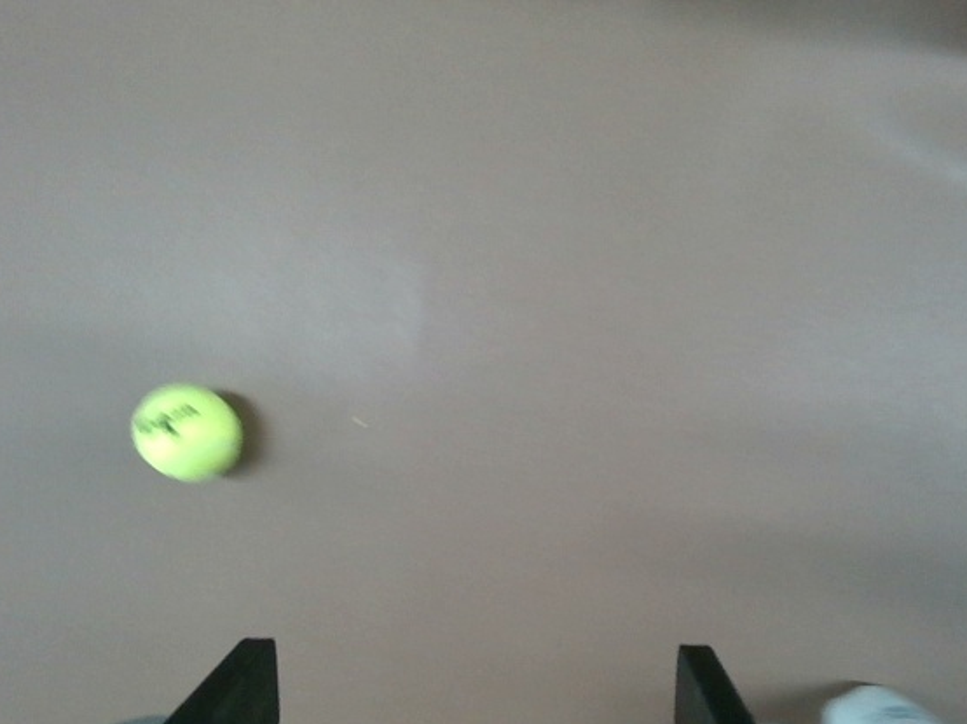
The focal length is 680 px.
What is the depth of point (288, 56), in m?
0.505
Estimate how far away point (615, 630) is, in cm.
51.9
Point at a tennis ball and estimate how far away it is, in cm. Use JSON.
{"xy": [187, 431], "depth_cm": 47.4}
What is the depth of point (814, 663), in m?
0.507
